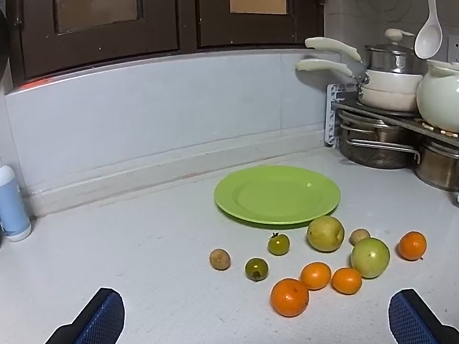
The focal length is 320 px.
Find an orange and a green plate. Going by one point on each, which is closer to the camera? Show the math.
Orange: pixel (290, 296), depth ≈ 32.7 cm
Green plate: pixel (261, 195), depth ≈ 59.0 cm
Comparison: 32.7 < 59.0
Answer: orange
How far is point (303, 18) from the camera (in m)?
0.74
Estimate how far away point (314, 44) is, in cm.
64.7
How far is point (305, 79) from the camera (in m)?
0.75
